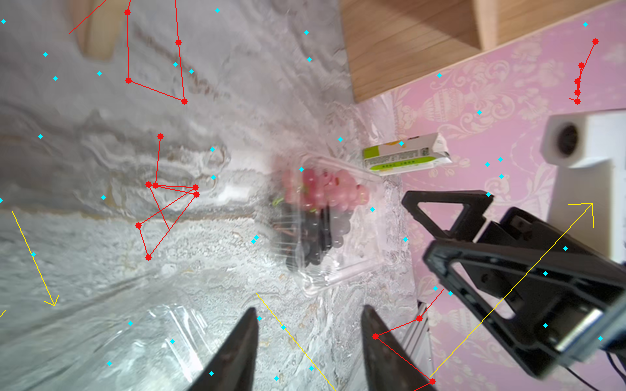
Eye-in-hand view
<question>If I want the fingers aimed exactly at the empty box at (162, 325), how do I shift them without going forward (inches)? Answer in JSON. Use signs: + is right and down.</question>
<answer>{"right_in": -4.4, "down_in": 2.8}</answer>
